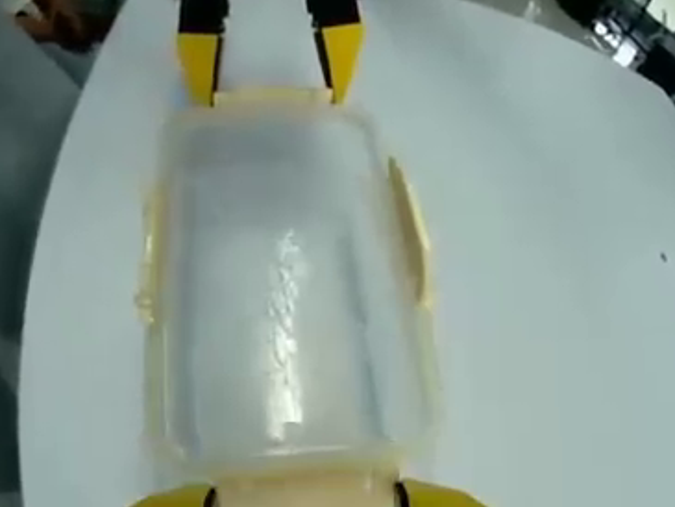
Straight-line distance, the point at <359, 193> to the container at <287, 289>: 8 cm.
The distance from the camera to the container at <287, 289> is 20 cm.
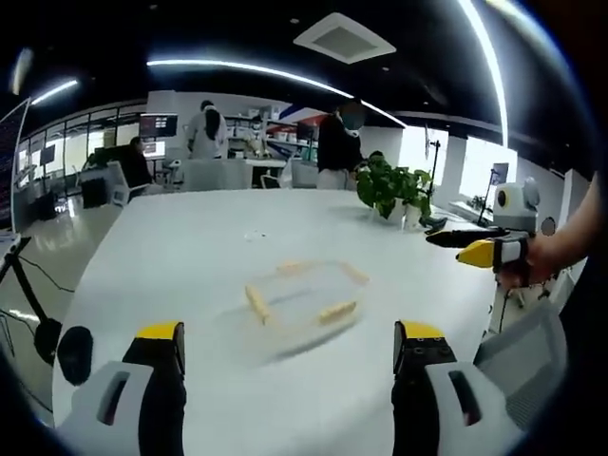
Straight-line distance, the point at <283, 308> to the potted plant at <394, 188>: 68 cm.
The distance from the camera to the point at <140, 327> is 21 cm.
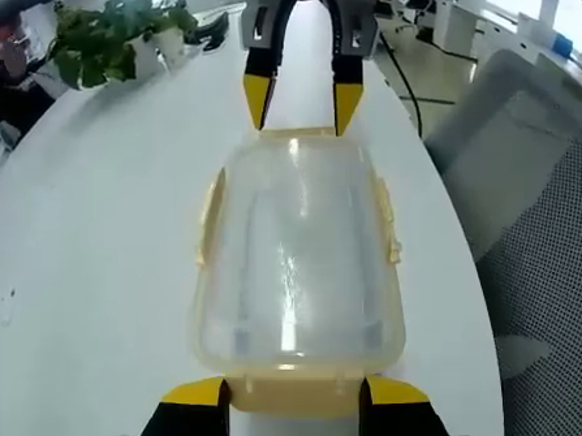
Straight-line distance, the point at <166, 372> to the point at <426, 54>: 379 cm.
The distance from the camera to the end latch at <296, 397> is 10 cm.
